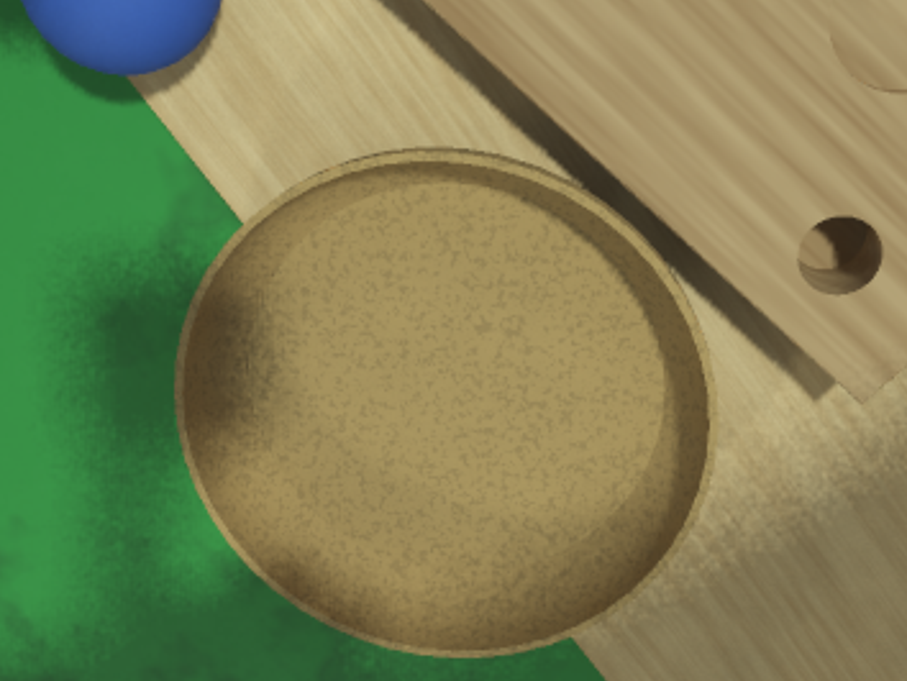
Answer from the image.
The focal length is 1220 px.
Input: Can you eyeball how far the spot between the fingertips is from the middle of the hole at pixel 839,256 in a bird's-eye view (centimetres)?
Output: 5.9 cm
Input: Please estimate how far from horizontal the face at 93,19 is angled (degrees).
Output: 23°
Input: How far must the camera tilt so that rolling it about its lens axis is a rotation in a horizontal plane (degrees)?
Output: 21°
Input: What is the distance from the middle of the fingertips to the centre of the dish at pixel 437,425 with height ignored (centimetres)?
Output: 3.0 cm
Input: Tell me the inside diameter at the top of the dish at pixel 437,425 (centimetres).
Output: 11.3 cm
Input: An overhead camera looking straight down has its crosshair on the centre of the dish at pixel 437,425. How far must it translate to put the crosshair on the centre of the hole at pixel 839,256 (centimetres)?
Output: 8.8 cm
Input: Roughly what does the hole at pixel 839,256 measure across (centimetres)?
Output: 1.6 cm
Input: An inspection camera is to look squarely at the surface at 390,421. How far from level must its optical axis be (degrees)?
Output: 90°
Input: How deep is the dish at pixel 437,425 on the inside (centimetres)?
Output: 2.0 cm
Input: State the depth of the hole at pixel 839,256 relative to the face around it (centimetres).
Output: 1.8 cm
